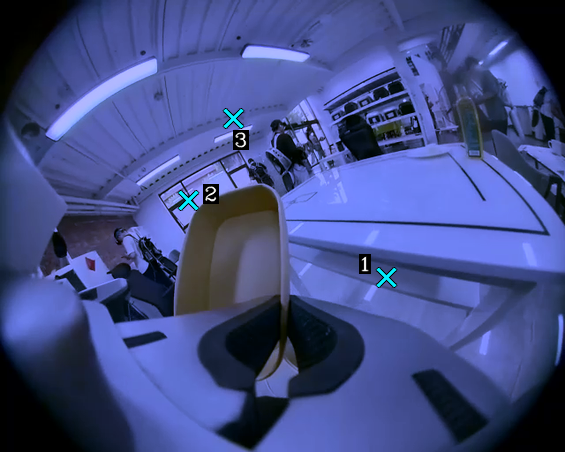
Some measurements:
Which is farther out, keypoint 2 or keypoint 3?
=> Keypoint 2.
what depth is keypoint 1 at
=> 0.3 m.
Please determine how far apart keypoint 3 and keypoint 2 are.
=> 3.2 m.
